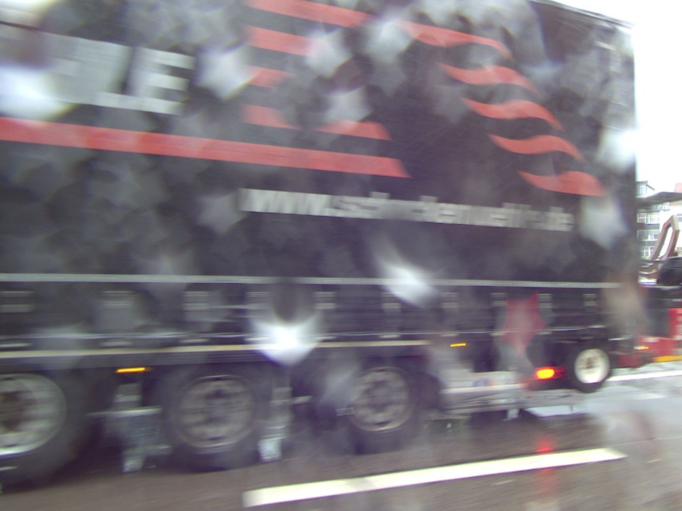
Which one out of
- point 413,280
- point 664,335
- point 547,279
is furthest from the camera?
point 664,335

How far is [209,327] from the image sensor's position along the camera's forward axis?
3.85 m

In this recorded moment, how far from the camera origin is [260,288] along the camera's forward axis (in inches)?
157

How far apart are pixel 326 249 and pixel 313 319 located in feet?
1.78

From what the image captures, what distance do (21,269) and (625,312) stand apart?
220 inches

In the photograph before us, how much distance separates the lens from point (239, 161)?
4002mm

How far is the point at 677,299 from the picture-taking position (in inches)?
219

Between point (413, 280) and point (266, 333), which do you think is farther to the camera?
point (413, 280)

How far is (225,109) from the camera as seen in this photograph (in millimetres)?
3898

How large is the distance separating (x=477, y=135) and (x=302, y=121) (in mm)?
1541

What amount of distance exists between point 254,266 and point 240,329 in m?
0.47

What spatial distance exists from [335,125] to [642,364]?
4.32m

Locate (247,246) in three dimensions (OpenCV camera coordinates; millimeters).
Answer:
(-701, -63, 4002)

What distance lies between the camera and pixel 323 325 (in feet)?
13.3

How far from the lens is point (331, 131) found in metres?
4.07

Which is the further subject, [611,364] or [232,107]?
[611,364]

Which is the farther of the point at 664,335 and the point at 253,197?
the point at 664,335

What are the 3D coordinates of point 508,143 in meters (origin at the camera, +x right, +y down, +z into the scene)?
(1.55, -1.00, 4.61)

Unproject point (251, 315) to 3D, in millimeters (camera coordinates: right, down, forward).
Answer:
(-663, 438, 3947)

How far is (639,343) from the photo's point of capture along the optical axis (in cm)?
538

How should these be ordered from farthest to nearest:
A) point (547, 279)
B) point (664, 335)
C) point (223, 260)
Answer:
1. point (664, 335)
2. point (547, 279)
3. point (223, 260)

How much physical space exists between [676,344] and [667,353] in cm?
13

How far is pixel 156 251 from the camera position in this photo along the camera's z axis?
12.6 feet
